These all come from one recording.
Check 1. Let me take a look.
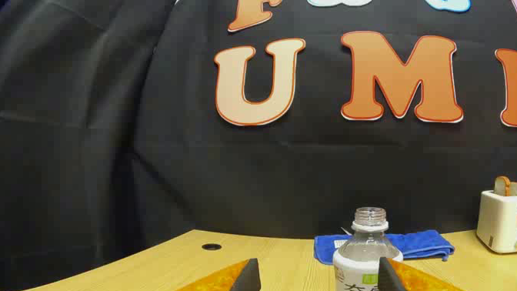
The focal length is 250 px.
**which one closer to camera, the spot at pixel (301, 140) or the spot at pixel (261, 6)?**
The spot at pixel (301, 140)

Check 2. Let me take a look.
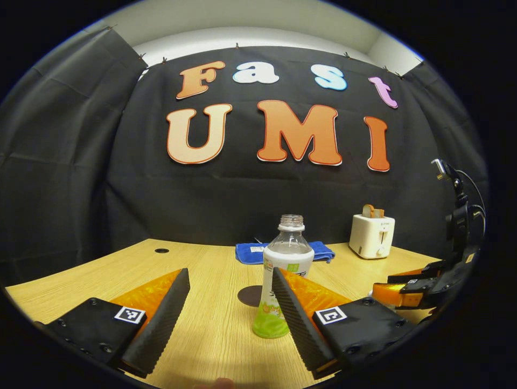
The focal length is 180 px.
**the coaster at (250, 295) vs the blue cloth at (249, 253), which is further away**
The blue cloth

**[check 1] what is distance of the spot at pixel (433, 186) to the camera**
Approx. 41.7 cm

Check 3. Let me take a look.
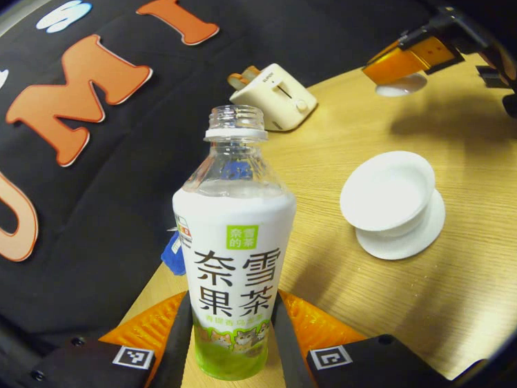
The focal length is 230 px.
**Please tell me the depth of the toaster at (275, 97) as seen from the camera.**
Approx. 32.1 cm

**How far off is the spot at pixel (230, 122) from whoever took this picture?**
Approx. 8.5 cm

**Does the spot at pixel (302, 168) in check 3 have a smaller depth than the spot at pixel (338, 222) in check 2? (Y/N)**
Y

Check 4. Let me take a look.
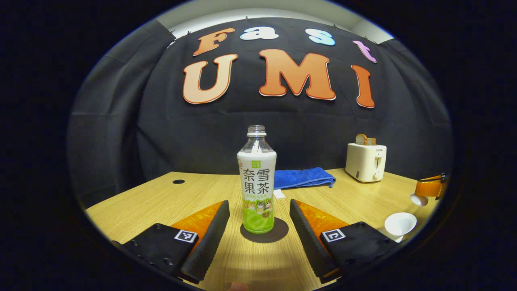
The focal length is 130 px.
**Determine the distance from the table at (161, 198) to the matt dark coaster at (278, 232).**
Approx. 29.3 cm

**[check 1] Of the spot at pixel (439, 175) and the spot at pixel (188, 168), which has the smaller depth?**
The spot at pixel (439, 175)

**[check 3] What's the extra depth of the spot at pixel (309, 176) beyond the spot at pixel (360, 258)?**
Approx. 11.8 cm

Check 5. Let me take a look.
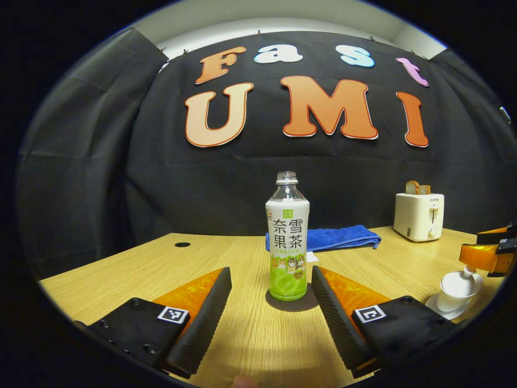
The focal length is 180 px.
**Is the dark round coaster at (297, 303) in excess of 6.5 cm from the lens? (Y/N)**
Y

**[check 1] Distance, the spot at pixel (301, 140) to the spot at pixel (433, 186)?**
Approx. 30.9 cm

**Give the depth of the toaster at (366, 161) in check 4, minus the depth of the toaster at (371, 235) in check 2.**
-9.4 cm

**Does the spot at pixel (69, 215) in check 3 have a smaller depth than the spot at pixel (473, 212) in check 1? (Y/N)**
Y

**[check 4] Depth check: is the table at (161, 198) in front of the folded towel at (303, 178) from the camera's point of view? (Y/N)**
Y

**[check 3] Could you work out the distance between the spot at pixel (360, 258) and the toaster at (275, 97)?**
Approx. 29.0 cm

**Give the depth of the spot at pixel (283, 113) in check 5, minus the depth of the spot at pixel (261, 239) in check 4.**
28.4 cm

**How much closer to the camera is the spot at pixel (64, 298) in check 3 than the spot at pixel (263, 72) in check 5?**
12.7 cm

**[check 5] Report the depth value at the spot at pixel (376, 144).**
Approx. 40.3 cm

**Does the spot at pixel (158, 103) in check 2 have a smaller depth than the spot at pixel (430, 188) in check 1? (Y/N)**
N

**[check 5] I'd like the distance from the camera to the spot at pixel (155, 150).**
Approx. 50.1 cm

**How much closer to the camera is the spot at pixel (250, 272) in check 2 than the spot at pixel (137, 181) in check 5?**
16.7 cm

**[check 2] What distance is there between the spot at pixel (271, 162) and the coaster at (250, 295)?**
Approx. 39.2 cm

